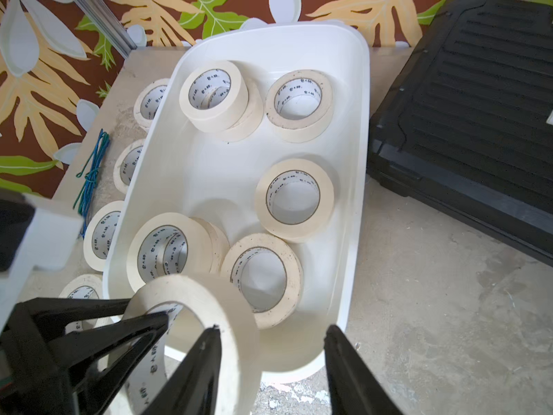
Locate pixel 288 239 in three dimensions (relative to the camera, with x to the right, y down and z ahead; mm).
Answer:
(16, 42, 329)

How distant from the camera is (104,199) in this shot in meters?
0.474

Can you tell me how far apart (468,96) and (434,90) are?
0.038 metres

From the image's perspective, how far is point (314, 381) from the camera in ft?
0.989

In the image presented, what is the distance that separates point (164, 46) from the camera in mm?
612

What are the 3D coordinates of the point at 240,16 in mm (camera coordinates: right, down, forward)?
(-77, -375, 486)

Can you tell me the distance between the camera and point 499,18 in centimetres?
31.4

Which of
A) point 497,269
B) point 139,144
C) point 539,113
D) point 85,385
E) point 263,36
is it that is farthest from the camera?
point 139,144

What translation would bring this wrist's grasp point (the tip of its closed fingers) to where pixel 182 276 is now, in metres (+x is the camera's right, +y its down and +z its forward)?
(-0.065, -0.004, 0.070)

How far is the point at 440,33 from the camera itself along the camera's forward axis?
32.7cm

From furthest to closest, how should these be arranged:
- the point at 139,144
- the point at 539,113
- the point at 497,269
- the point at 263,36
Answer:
1. the point at 139,144
2. the point at 263,36
3. the point at 497,269
4. the point at 539,113

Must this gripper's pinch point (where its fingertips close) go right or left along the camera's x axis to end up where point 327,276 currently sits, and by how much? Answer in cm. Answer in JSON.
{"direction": "right", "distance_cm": 7.2}

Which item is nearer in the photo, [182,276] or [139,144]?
[182,276]

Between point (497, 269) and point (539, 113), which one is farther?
point (497, 269)

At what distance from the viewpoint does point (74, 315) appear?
0.511 feet

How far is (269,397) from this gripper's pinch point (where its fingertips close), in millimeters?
280

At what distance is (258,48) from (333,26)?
0.433 feet

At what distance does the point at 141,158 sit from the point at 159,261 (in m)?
0.153

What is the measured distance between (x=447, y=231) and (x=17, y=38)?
0.838 meters

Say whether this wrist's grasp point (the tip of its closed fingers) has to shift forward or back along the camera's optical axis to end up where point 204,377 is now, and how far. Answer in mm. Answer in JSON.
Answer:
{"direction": "back", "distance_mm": 21}

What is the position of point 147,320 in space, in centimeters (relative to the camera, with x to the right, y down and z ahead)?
(-9.7, 7.9, 17.2)

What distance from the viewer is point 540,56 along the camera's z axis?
286 mm

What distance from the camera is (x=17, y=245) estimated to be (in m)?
0.102

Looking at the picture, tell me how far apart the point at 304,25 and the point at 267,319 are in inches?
16.17

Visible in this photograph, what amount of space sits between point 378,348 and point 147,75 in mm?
704

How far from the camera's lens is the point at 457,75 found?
0.301m

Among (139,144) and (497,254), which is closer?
(497,254)
